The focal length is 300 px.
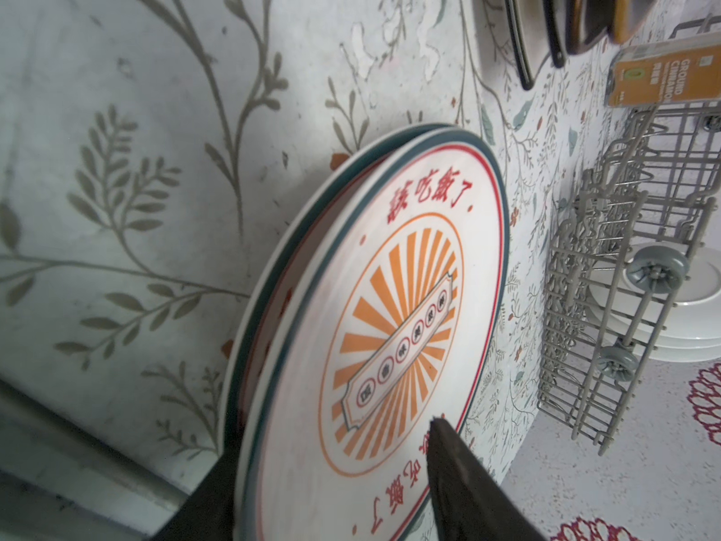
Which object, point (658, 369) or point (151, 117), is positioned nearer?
point (151, 117)

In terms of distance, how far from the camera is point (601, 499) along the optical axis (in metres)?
0.495

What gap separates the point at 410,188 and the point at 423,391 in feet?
0.355

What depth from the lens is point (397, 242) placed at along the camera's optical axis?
11.2 centimetres

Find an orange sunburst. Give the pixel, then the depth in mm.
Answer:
(386,328), 125 mm

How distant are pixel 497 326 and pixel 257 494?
247mm

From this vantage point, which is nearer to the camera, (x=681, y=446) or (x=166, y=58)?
(x=166, y=58)

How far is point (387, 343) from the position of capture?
128mm

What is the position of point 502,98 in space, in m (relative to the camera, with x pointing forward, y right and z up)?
(0.174, 0.080, 0.092)

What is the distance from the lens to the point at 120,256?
0.070m

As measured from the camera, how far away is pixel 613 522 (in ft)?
1.559

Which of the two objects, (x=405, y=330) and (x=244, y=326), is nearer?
(x=244, y=326)

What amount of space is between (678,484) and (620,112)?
1.715ft

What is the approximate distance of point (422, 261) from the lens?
13.2 cm

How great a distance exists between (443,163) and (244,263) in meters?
0.077

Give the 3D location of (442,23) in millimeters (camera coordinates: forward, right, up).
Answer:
(125, 34, 96)

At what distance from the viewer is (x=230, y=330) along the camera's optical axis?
9.6 cm

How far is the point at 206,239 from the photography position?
8.3 centimetres
